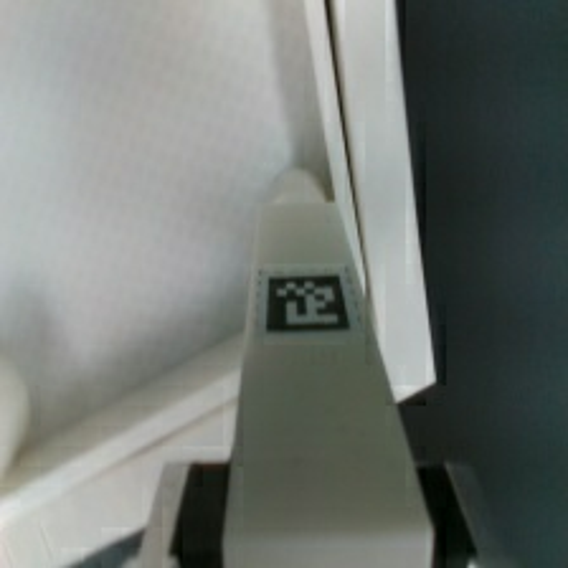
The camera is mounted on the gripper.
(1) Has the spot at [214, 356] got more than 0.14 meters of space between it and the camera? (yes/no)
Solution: yes
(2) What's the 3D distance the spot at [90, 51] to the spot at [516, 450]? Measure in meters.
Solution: 0.234 meters
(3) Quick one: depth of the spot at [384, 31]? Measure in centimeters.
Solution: 14.7 centimeters
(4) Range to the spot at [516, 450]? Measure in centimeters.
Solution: 21.0 centimeters
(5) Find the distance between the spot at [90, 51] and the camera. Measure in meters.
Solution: 0.176 meters
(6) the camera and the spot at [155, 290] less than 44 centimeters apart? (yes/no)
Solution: yes
